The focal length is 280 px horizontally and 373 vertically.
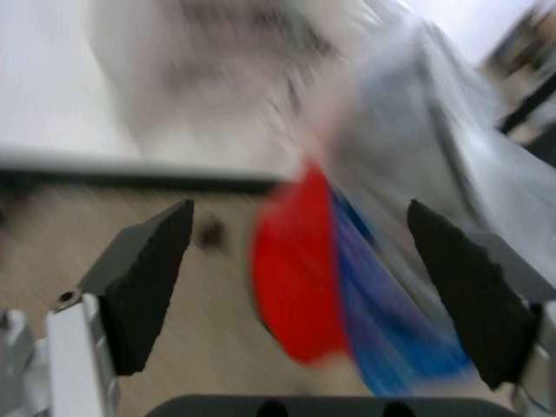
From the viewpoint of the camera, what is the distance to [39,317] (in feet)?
1.198

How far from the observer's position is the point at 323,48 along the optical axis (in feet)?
1.106

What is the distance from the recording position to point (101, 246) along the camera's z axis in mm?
437
